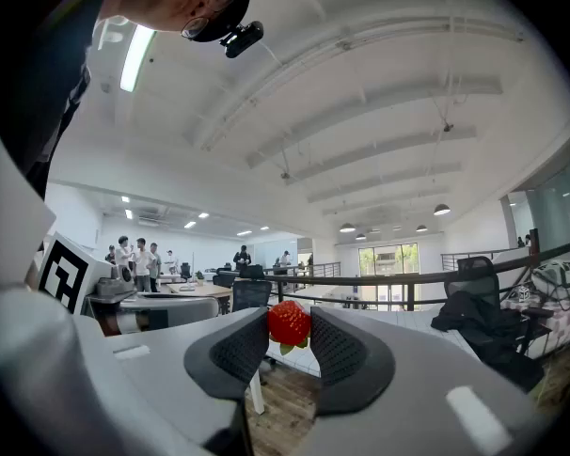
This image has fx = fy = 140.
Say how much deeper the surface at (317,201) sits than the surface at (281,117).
3.30 m.
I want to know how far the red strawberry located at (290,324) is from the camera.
0.09 m.
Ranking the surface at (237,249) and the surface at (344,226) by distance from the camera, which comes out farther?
The surface at (237,249).
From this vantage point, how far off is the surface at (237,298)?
1.60 m.
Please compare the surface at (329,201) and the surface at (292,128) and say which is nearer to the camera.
The surface at (292,128).
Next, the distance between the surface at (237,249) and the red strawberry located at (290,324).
7.76 m.
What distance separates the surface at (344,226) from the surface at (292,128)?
3.32 m.
